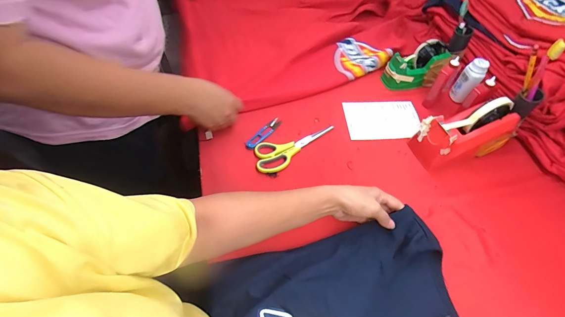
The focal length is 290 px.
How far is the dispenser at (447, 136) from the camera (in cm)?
56.8
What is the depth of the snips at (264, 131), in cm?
61.2
